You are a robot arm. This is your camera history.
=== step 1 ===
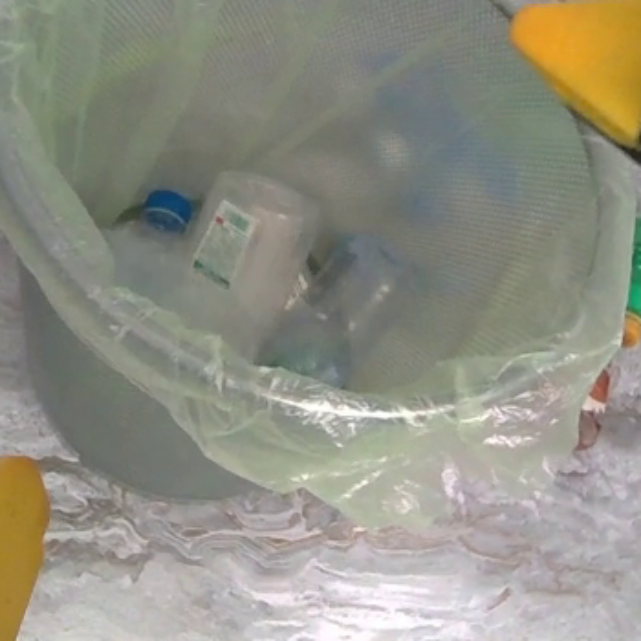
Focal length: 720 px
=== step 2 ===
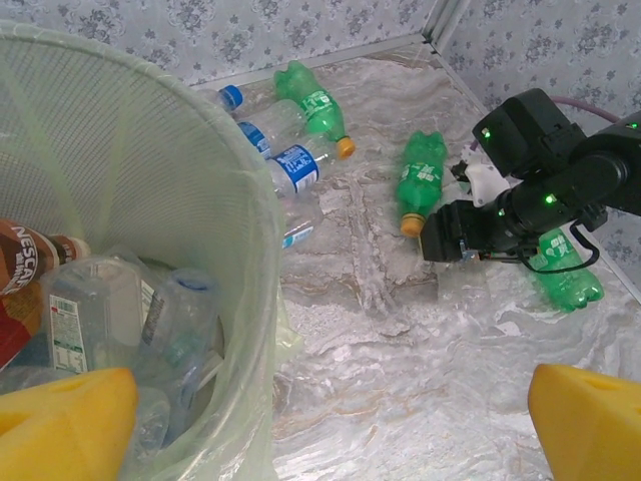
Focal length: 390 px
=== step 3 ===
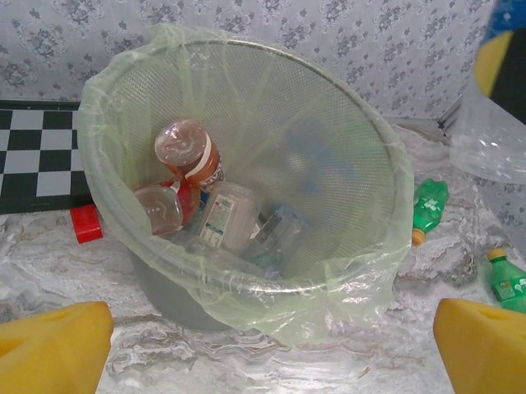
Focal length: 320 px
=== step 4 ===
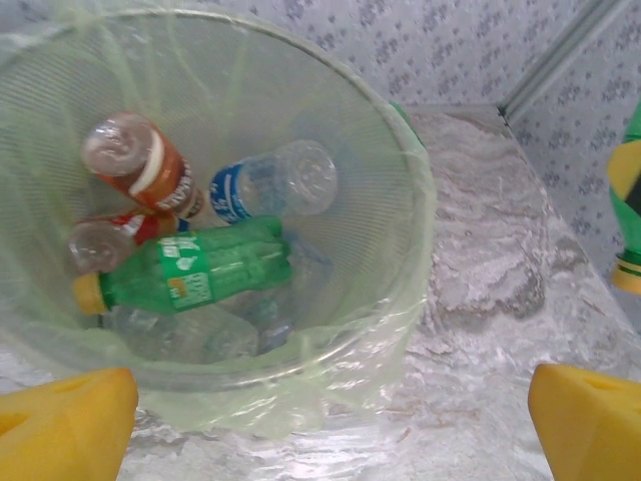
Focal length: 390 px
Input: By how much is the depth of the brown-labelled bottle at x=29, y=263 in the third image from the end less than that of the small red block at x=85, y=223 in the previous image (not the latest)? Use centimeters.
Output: 16.5 centimeters
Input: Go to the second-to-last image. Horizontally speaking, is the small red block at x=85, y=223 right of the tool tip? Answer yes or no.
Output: No
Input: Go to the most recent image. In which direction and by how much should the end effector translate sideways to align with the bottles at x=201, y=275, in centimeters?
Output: 9.5 centimeters to the left
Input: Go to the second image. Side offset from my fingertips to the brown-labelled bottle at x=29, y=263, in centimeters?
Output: 22.0 centimeters to the left
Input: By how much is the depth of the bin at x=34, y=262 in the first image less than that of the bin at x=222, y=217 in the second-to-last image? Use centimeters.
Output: 18.6 centimeters
